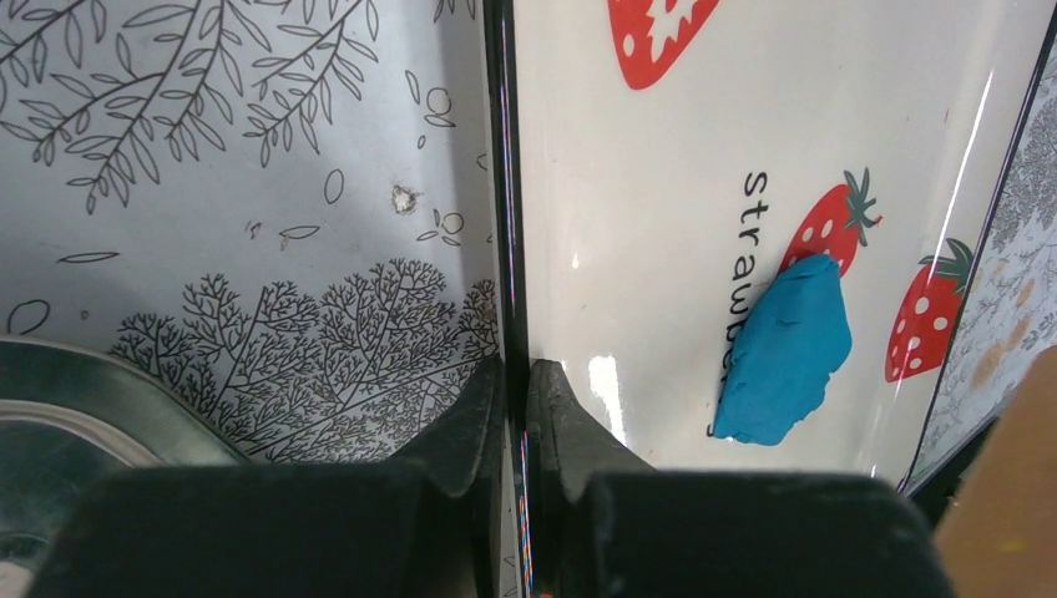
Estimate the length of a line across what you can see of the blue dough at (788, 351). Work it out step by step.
True span ≈ 8.2 cm
Opposite edges: (739, 440), (837, 265)
Span in the image = √((837 - 739)² + (440 - 265)²) = 201 px
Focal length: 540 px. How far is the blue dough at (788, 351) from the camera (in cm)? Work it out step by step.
Distance = focal length × true span / span in the image = 540 × 8.2 / 201 = 22.0 cm
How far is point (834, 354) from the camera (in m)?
0.228
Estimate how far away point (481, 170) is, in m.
0.132
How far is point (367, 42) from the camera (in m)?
0.110
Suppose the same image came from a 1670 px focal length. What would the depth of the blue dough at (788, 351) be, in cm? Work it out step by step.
Distance = focal length × true span / span in the image = 1670 × 8.2 / 201 = 68.1 cm
